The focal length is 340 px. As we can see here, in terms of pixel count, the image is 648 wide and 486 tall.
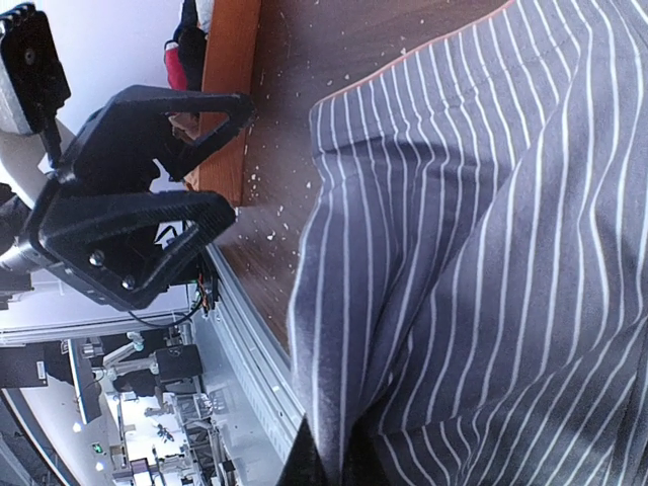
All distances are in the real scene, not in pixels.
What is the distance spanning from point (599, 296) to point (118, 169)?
0.689 feet

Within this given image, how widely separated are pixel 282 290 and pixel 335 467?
22.5 centimetres

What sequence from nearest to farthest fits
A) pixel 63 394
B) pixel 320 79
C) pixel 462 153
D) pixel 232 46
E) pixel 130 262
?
pixel 462 153 → pixel 130 262 → pixel 320 79 → pixel 232 46 → pixel 63 394

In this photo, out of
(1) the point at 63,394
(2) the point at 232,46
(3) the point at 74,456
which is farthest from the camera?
(1) the point at 63,394

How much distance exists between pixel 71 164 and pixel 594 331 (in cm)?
21.1

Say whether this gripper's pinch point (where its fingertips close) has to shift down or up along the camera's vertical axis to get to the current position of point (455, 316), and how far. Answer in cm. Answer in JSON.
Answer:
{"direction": "up", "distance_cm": 3.2}

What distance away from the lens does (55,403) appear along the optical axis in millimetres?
2785

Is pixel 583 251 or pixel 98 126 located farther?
pixel 98 126

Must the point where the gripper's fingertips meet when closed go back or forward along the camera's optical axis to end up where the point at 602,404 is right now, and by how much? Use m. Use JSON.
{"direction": "back", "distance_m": 0.023}

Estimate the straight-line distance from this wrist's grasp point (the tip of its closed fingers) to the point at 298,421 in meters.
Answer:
0.23

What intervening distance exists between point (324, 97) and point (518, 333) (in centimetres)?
17.4

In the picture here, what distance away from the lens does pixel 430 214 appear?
107 millimetres

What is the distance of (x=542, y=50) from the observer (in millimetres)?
82

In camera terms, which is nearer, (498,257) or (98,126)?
(498,257)

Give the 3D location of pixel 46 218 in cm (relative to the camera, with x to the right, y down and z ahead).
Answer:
(-11.7, -0.9, 10.9)

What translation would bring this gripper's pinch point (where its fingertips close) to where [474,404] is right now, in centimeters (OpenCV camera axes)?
(4.5, -0.2, 0.3)

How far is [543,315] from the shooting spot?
83 mm

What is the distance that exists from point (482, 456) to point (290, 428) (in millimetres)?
268

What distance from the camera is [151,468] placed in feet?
8.04

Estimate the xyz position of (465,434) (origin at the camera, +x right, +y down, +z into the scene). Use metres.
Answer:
(0.045, 0.065, 0.096)

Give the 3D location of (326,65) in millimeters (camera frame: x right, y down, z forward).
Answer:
(-1, -112, 200)

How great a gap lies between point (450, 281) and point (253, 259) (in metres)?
0.27

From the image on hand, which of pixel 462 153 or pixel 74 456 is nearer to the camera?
pixel 462 153

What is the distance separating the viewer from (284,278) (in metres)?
0.28

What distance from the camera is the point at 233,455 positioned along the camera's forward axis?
636mm

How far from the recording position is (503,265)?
91mm

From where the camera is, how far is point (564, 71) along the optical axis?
0.08m
